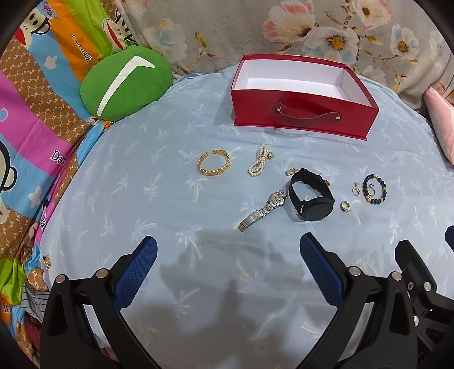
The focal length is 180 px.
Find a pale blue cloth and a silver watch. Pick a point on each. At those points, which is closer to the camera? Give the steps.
Pale blue cloth: at (224, 297), depth ~ 18.6 cm
Silver watch: at (276, 200), depth ~ 25.0 cm
Compare the depths: 18.6 < 25.0
Closer to the camera: pale blue cloth
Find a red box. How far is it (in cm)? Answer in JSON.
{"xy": [276, 90], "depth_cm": 28.5}
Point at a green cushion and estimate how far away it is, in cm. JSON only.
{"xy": [144, 85], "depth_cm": 50.5}
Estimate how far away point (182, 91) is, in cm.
51.6
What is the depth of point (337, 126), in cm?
31.3
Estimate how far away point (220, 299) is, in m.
0.185
